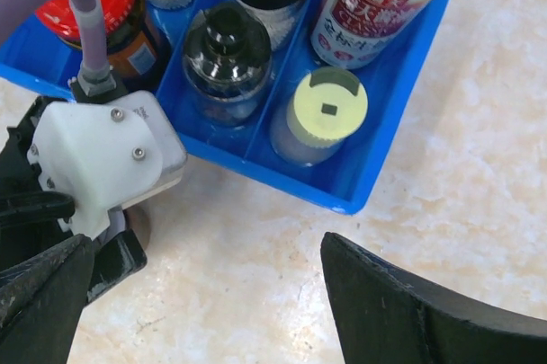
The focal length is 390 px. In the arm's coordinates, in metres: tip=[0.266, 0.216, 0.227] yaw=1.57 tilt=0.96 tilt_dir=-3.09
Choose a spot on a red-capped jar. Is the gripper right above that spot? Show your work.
Red-capped jar: pixel (138, 44)
Going straight down, the gripper lands at: (228, 229)
Offset right in the picture: about -0.060 m
Offset up in the picture: about 0.133 m
Picture right, in the arm's axes = (cos(yaw), sin(yaw)) = (cos(1.57), sin(1.57)) = (0.001, 1.000)
Picture up, in the arm's axes = (-sin(yaw), cos(yaw)) = (-1.000, 0.001)
Move = offset right * picture right + offset up * picture up = -0.060 * (0.001, 1.000) + 0.133 * (-1.000, 0.001) = (-0.133, -0.060) m
New position = tip + move = (0.266, 0.216) + (-0.133, -0.060) = (0.133, 0.156) m
Distance to move = sqrt((-0.133)^2 + (-0.060)^2) = 0.146 m
Lined up (within 0.02 m)? 0.146 >= 0.02, so no
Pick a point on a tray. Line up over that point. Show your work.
Tray: pixel (35, 62)
Going straight down, the gripper lands at: (228, 229)
Offset right in the picture: about -0.187 m
Offset up in the picture: about 0.161 m
Picture right, in the arm's axes = (cos(yaw), sin(yaw)) = (cos(1.57), sin(1.57)) = (0.001, 1.000)
Picture up, in the arm's axes = (-sin(yaw), cos(yaw)) = (-1.000, 0.001)
Move = offset right * picture right + offset up * picture up = -0.187 * (0.001, 1.000) + 0.161 * (-1.000, 0.001) = (-0.161, -0.187) m
New position = tip + move = (0.266, 0.216) + (-0.161, -0.187) = (0.105, 0.029) m
Distance to move = sqrt((-0.161)^2 + (-0.187)^2) = 0.247 m
Lined up before the move (within 0.02 m)? 0.247 >= 0.02, so no
